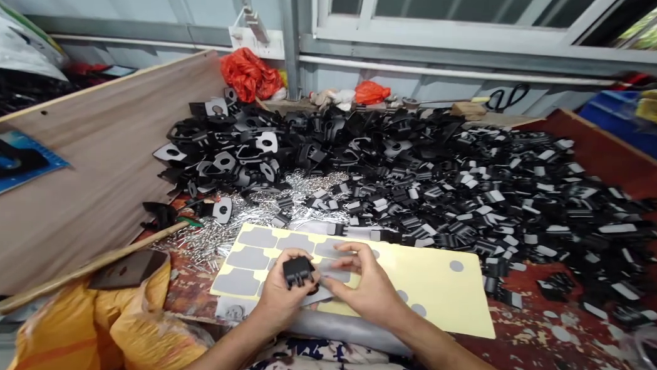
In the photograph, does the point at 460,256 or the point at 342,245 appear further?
the point at 460,256

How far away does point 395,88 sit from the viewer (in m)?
0.76

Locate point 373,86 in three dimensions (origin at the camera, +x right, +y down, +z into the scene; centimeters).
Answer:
(14.9, -44.6, 70.9)

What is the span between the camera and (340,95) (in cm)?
69.8

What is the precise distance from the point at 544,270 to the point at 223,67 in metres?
1.08

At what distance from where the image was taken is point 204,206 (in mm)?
467

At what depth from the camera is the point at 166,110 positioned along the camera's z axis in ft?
1.49

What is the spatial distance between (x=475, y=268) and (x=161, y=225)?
0.66m

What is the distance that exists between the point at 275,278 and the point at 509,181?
0.58 meters

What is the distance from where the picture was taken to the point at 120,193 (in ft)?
1.23

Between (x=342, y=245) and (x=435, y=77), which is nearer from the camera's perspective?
(x=342, y=245)

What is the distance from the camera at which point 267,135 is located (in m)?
0.50

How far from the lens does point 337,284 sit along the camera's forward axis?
26.2cm

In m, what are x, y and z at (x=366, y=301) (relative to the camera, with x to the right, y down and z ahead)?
(0.046, 0.192, 0.232)

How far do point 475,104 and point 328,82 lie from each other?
0.54 m

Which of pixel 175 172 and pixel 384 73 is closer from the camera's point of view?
pixel 175 172

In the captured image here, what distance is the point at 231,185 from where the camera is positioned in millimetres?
489

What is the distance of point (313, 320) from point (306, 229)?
0.21 m

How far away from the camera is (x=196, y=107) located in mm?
484

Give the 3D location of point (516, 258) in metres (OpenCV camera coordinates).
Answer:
(0.421, 0.220, 0.446)

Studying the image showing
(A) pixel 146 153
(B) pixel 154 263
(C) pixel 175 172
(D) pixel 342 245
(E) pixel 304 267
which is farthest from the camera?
(C) pixel 175 172

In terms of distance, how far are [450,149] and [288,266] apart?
56.3 centimetres

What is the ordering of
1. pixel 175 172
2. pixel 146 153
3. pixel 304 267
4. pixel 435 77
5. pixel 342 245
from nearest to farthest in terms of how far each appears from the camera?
1. pixel 304 267
2. pixel 342 245
3. pixel 146 153
4. pixel 175 172
5. pixel 435 77
